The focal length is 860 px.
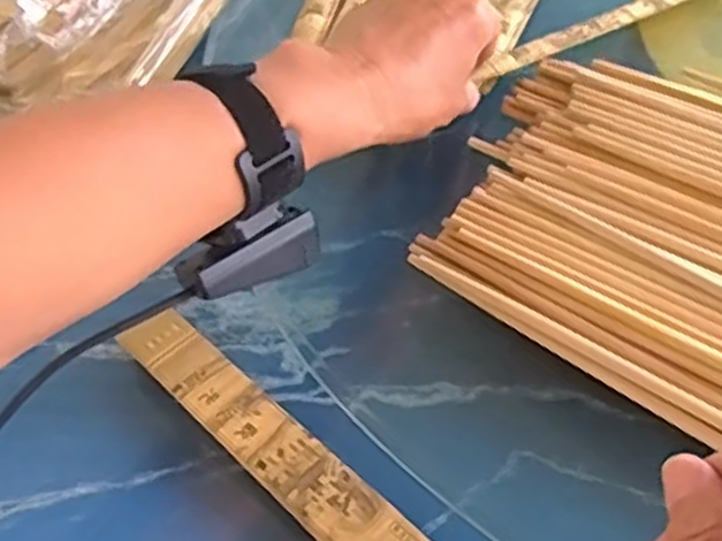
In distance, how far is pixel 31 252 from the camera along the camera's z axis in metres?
0.31

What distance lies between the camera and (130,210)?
34.2cm

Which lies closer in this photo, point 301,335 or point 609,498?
point 609,498

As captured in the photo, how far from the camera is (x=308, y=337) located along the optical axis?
47.8cm

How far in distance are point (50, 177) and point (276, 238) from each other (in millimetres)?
126

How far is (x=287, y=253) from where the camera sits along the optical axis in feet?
1.42

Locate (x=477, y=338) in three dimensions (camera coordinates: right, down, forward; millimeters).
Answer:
(63, 37, 465)

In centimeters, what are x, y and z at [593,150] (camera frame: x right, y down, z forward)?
(13.1, -6.7, 49.9)

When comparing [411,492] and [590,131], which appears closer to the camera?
[411,492]

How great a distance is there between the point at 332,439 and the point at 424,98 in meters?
0.18

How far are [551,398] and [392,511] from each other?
110mm

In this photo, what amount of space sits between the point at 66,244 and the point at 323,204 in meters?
0.27

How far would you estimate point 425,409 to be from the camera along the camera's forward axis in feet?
1.45

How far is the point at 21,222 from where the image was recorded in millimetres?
311

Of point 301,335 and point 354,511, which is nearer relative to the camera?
point 354,511

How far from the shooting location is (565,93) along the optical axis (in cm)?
52.9

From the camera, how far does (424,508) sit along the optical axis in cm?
40.7

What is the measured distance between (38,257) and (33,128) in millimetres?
51

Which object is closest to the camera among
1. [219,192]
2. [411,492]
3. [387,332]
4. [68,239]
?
[68,239]

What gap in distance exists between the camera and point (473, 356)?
459 mm

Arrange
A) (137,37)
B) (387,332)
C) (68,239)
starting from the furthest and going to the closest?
1. (137,37)
2. (387,332)
3. (68,239)

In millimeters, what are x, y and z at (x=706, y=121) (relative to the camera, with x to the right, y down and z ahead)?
(201, -86, 516)

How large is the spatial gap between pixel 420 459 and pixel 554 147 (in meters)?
0.20
